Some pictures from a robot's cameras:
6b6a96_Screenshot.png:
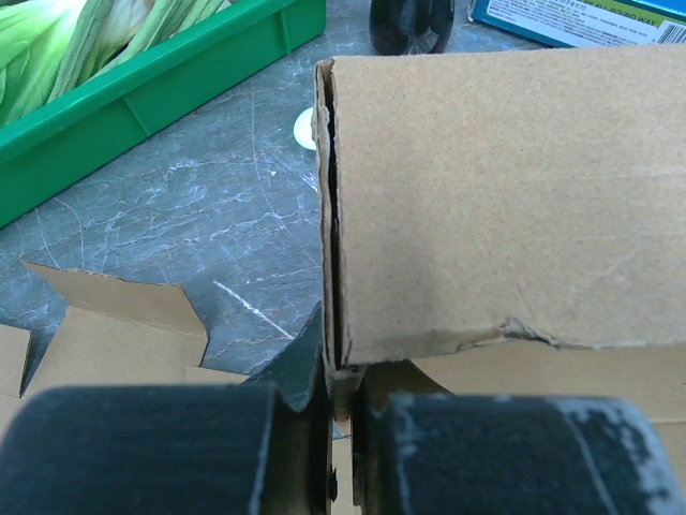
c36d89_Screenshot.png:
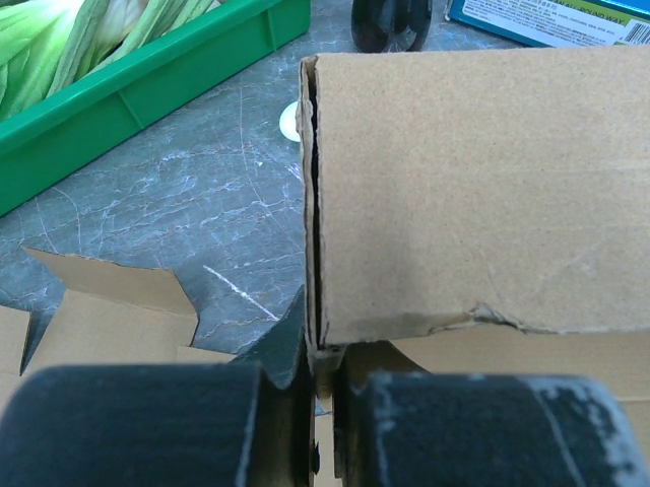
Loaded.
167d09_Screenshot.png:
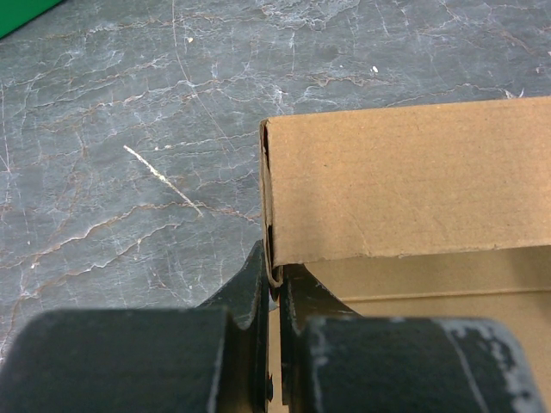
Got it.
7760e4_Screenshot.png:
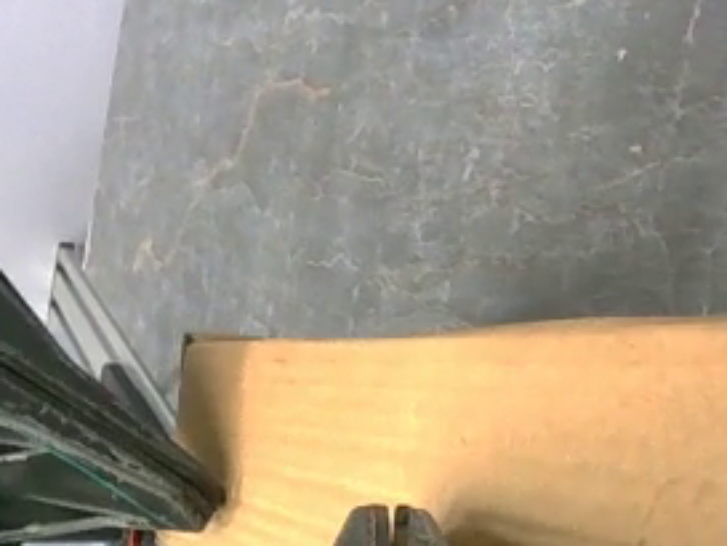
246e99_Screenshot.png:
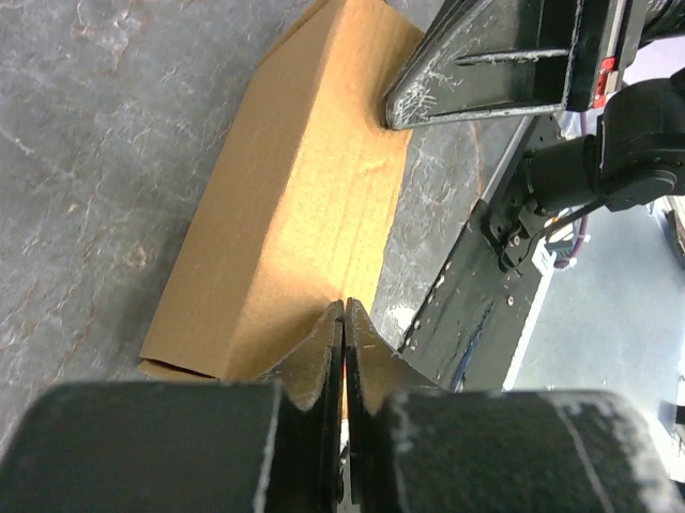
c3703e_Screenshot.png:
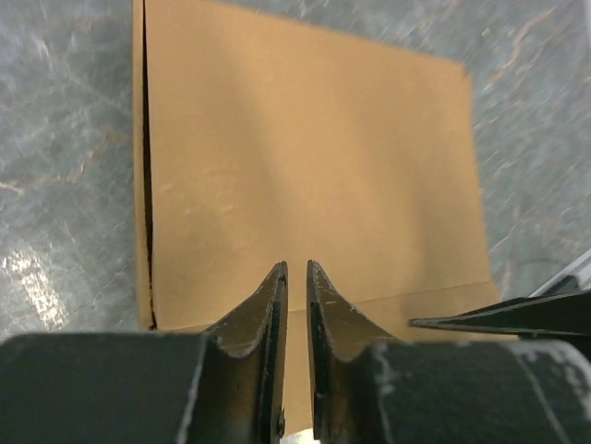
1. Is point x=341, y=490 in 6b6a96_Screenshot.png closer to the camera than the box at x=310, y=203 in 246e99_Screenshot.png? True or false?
false
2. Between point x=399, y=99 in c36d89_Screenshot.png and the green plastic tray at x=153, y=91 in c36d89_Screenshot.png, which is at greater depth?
green plastic tray at x=153, y=91 in c36d89_Screenshot.png
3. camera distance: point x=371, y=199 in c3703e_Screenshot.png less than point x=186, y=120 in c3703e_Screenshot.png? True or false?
false
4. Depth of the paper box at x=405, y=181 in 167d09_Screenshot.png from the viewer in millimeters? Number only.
94
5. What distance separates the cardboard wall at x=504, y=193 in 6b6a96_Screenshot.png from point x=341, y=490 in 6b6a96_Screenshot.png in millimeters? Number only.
187
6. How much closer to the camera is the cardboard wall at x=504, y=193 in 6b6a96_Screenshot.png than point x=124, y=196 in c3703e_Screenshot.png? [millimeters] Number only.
177
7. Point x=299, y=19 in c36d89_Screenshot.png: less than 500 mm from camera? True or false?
true
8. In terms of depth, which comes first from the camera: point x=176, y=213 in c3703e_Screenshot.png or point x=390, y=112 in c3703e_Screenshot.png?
point x=176, y=213 in c3703e_Screenshot.png
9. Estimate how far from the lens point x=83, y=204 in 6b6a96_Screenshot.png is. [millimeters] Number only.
282
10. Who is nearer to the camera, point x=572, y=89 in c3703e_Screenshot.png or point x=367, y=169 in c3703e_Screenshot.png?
point x=367, y=169 in c3703e_Screenshot.png
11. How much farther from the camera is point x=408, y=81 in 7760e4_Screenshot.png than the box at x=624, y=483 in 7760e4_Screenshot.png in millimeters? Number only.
246
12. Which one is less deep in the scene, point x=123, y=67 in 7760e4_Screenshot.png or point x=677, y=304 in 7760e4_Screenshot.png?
point x=677, y=304 in 7760e4_Screenshot.png
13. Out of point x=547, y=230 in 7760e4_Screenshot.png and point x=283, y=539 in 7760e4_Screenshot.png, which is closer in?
point x=283, y=539 in 7760e4_Screenshot.png
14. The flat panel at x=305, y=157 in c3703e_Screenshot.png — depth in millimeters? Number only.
234
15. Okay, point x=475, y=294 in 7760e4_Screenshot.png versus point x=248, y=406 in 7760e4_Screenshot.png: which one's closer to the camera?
point x=248, y=406 in 7760e4_Screenshot.png
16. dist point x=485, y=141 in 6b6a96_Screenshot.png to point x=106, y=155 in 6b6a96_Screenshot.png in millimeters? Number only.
290
